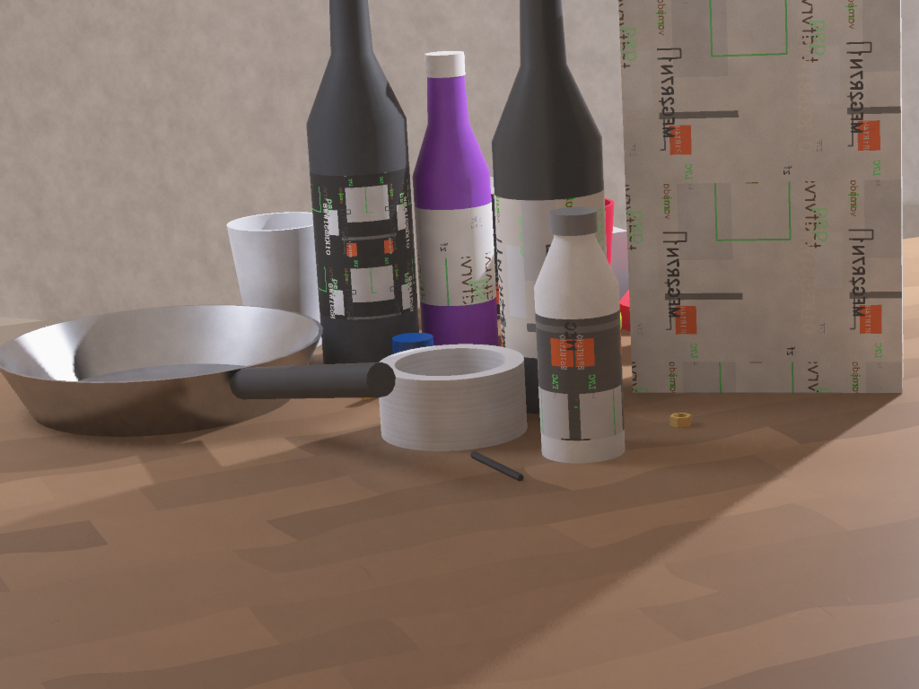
Estimate the distance between the camera and the bottle at pixel [453, 215]. Round it.
=> about 1.6m
how far is it the nut at pixel [680, 420] to the bottle at pixel [453, 215]
Round it.
=> about 0.3m
Is the nut at pixel [680, 420] further away from the camera than the cup at pixel [276, 261]? (Y/N)
=> N
What's the camera depth reading for the point at [382, 287]? Round it.
=> about 1.6m
How far is the point at [729, 247] from me, looking through this camera? Round it.
=> about 1.5m
Please compute the straight-line distance between the point at [879, 592] and the cup at pixel [276, 261]. Round it.
=> about 0.7m
Relative to the point at [714, 615], how far back does the point at [244, 396] sit? Round it.
=> about 0.4m
